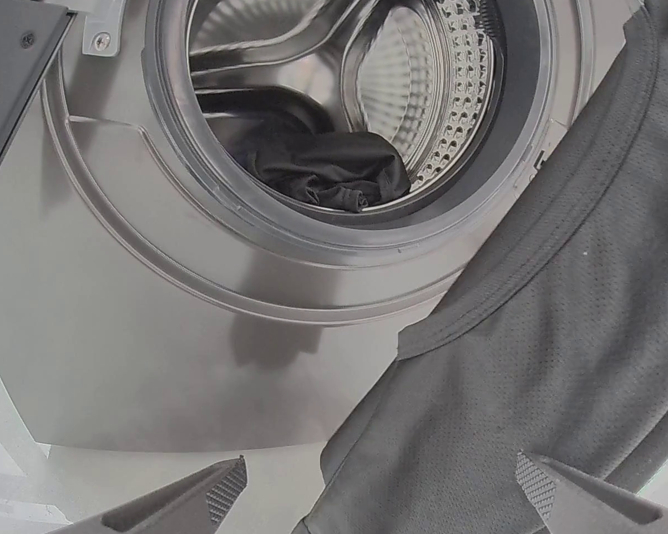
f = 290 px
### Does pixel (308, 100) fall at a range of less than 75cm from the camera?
Yep.

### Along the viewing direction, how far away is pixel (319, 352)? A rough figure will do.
28cm.

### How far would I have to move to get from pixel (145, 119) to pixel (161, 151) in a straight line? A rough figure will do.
2cm.

